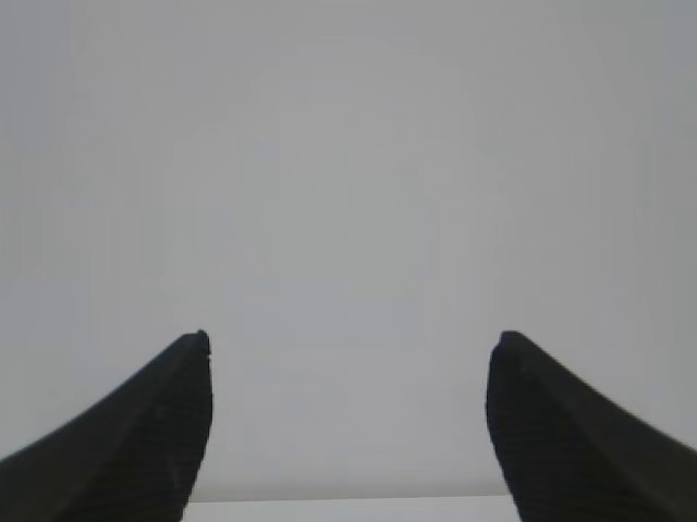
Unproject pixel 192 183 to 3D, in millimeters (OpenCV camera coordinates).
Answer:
(-123, -45, 413)

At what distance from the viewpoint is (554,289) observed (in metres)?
0.407

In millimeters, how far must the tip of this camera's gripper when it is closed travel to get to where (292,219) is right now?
296

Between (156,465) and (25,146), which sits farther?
(25,146)

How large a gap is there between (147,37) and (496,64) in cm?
26.1

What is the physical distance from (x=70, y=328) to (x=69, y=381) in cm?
4.6

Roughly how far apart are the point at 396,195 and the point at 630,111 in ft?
0.594

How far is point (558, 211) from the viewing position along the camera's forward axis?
1.325 feet

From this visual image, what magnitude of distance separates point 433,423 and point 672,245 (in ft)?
0.740

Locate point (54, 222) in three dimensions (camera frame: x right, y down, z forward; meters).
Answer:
(-0.233, -0.015, 0.424)

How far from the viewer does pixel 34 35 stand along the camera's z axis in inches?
16.03

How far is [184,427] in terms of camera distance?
0.336 ft

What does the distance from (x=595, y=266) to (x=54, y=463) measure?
40.3 centimetres

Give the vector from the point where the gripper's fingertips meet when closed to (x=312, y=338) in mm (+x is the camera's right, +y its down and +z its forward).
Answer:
(-30, 52, 301)

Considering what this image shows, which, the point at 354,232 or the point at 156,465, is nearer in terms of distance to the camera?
the point at 156,465

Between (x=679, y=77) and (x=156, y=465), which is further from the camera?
(x=679, y=77)

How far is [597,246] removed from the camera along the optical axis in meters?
0.405

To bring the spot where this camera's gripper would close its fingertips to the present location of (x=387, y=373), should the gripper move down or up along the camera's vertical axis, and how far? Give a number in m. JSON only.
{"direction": "down", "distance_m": 0.079}

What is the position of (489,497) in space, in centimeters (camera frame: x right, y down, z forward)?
(11.0, 20.4, 42.9)

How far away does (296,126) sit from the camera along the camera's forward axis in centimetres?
40.7

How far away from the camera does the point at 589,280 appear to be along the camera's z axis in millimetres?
407

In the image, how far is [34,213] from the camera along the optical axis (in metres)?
0.424

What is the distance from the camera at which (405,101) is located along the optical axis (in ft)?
1.324

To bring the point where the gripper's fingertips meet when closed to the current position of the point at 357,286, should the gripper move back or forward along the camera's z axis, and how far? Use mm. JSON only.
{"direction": "forward", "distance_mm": 292}

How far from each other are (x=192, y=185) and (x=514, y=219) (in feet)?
0.813
